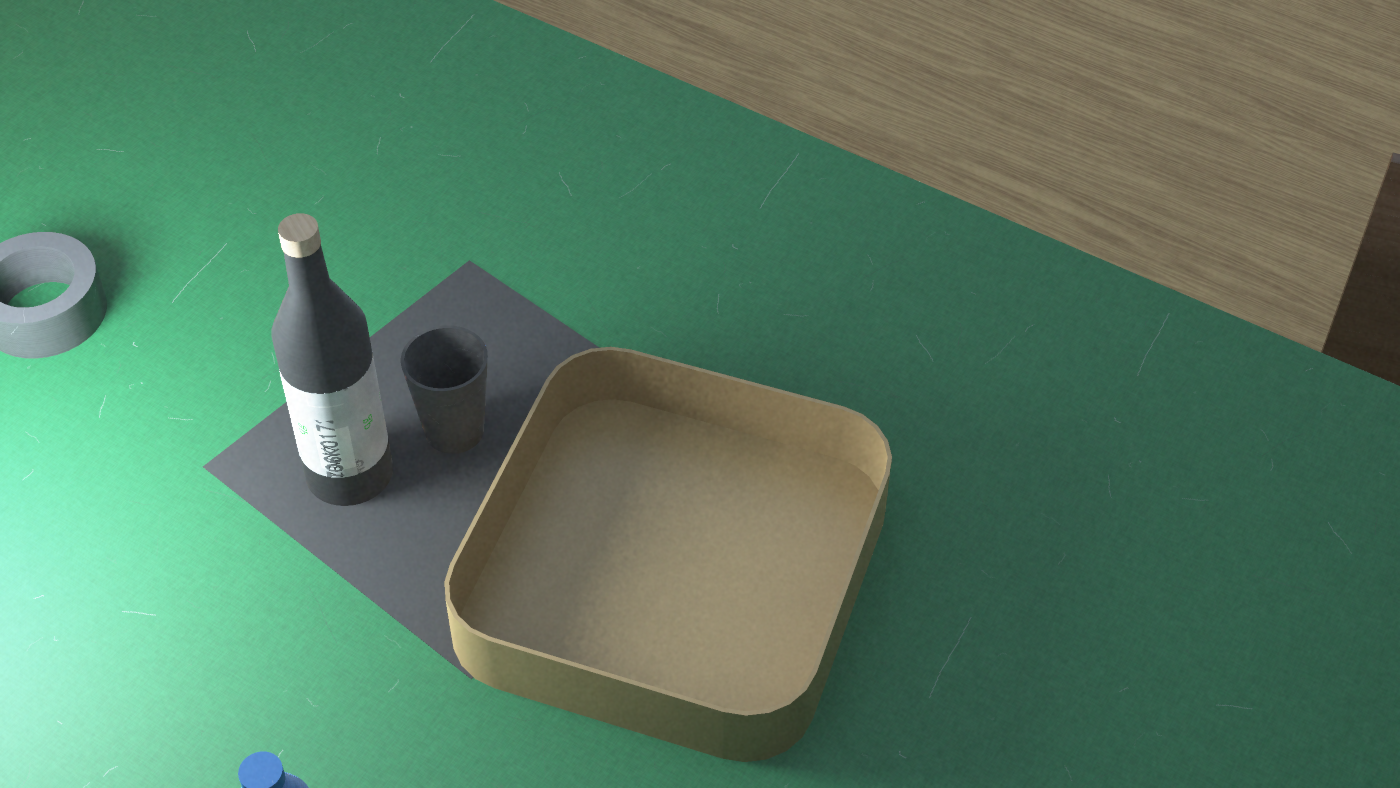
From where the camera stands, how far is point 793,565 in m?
1.716

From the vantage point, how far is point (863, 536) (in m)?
1.652

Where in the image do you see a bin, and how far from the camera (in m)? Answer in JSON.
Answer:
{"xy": [671, 552], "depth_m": 1.724}

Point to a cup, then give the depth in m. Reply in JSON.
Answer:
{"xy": [444, 368], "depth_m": 1.788}

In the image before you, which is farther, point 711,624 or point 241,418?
point 241,418

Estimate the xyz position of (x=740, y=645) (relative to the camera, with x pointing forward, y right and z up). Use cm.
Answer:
(166.5, 3.3, -20.4)

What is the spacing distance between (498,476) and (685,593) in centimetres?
18.2

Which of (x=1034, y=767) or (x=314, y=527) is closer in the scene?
(x=1034, y=767)

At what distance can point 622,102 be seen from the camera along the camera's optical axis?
2.086 metres

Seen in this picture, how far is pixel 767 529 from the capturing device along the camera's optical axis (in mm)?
1739

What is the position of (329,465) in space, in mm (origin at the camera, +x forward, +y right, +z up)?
(1715, -310, -60)

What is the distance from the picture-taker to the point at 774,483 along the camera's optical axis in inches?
69.71

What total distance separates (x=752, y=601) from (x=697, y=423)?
194mm

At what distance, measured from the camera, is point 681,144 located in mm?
2047

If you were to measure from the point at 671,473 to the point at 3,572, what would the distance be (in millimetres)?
566

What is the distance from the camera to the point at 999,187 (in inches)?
115.71

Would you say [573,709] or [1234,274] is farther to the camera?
[1234,274]

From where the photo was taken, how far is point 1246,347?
6.157 feet

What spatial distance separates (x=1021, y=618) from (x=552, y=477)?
1.368 feet
